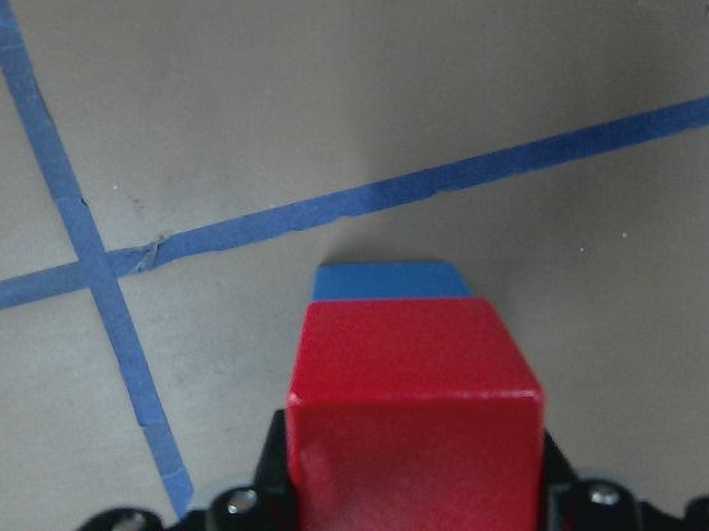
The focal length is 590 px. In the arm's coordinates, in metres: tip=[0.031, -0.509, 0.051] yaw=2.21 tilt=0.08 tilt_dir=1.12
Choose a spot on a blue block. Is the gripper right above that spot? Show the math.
Blue block: pixel (388, 280)
Where the gripper would land: (385, 353)
Error right in the picture ≈ 0.000 m
Error up in the picture ≈ 0.034 m
Picture right, in the arm's axes = (cos(yaw), sin(yaw)) = (cos(2.21), sin(2.21)) = (-0.597, 0.803)
Picture up, in the arm's axes = (-sin(yaw), cos(yaw)) = (-0.803, -0.597)
Move = error right × picture right + error up × picture up = 0.000 × (-0.597, 0.803) + 0.034 × (-0.803, -0.597) = (-0.027, -0.020) m
Target = tip + move = (0.031, -0.509) + (-0.027, -0.020) = (0.004, -0.529) m
Length of the move = √((-0.027)² + (-0.020)²) = 0.034 m
Lined up (within 0.02 m)? 0.034 ≥ 0.02, so no
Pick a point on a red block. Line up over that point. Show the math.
Red block: pixel (414, 416)
Where the gripper would land: (385, 353)
Error right in the picture ≈ -0.001 m
Error up in the picture ≈ 0.028 m (as if seen from straight overhead; perspective puts the point's pixel below the landing spot)
Picture right, in the arm's axes = (cos(yaw), sin(yaw)) = (cos(2.21), sin(2.21)) = (-0.597, 0.803)
Picture up, in the arm's axes = (-sin(yaw), cos(yaw)) = (-0.803, -0.597)
Move = error right × picture right + error up × picture up = -0.001 × (-0.597, 0.803) + 0.028 × (-0.803, -0.597) = (-0.022, -0.018) m
Target = tip + move = (0.031, -0.509) + (-0.022, -0.018) = (0.009, -0.527) m
Length of the move = √((-0.022)² + (-0.018)²) = 0.028 m
Lined up to begin with (within 0.02 m)? 0.028 ≥ 0.02, so no
